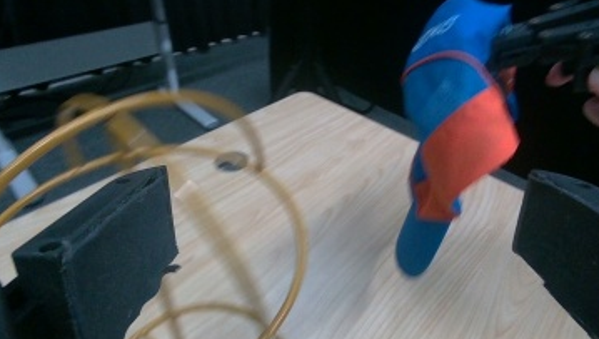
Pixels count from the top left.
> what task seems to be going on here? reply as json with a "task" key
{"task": "handling a blue and red fabric item above a table"}
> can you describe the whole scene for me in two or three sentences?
a light wood table fills most of the view, with a blue and red fabric item held up over it by a black tool on the right. a yellowish cable or tube loops across the left side, and dark gripper jaws show at both edges. the background is dark, with some grey metal framing on the left.
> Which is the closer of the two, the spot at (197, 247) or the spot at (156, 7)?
the spot at (197, 247)
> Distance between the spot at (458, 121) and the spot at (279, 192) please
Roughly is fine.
29 cm
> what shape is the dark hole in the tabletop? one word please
round
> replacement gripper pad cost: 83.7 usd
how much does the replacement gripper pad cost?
83.7 usd
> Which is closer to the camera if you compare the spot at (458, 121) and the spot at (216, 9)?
the spot at (458, 121)
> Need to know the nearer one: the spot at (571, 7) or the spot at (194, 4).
the spot at (571, 7)
